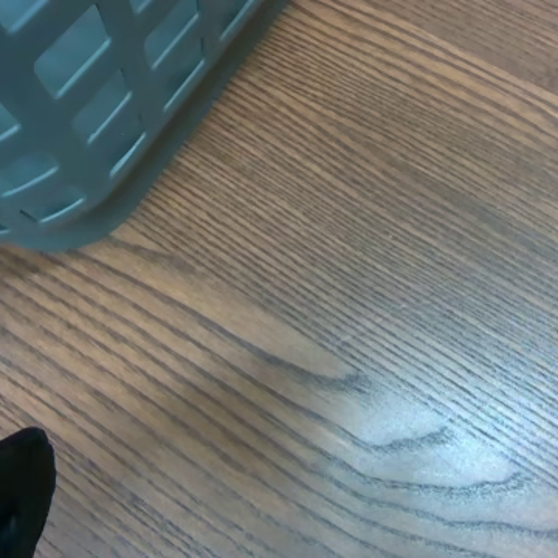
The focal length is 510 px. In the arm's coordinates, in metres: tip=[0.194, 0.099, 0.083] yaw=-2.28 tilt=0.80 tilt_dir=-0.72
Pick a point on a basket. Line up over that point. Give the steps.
Basket: pixel (16, 138)
Where the gripper would land: (304, 458)
Error right in the picture ≈ -0.072 m
Error up in the picture ≈ 0.071 m
Picture right, in the arm's axes = (cos(yaw), sin(yaw)) = (cos(-2.28), sin(-2.28)) = (-0.651, -0.759)
Picture up, in the arm's axes = (-sin(yaw), cos(yaw)) = (0.759, -0.651)
Move = error right × picture right + error up × picture up = -0.072 × (-0.651, -0.759) + 0.071 × (0.759, -0.651) = (0.101, 0.008) m
Target = tip + move = (0.194, 0.099) + (0.101, 0.008) = (0.295, 0.107) m
Distance to move = √(0.101² + 0.008²) = 0.101 m
Already lined up (within 0.02 m)? 0.101 ≥ 0.02, so no
